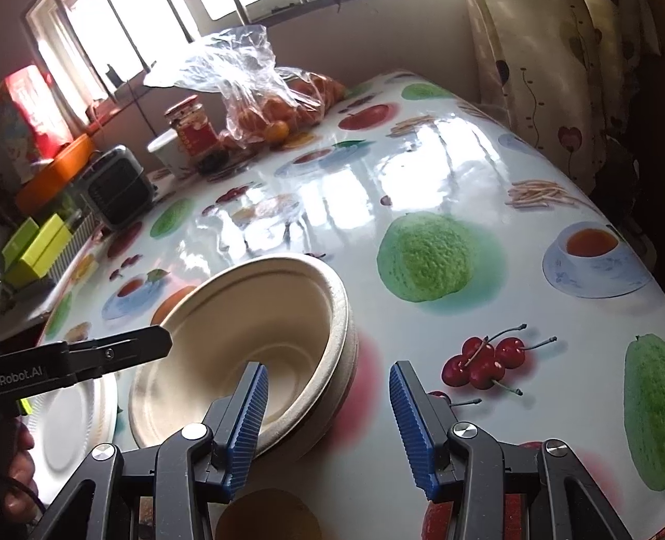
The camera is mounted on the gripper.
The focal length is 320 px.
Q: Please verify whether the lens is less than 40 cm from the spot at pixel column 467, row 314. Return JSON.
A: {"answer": true}
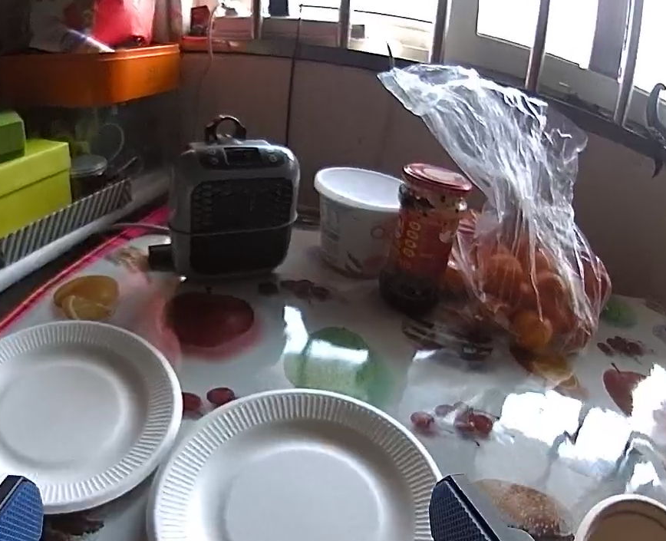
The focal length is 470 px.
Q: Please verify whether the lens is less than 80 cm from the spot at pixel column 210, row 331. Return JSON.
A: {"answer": true}
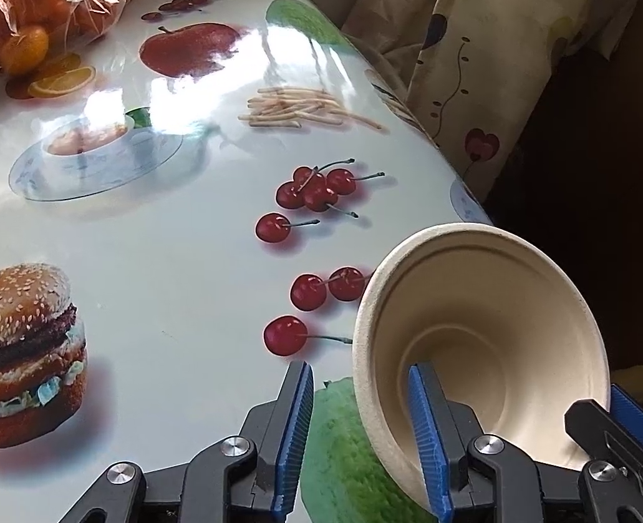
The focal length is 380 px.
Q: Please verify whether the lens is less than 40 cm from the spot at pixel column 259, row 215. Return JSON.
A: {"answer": true}
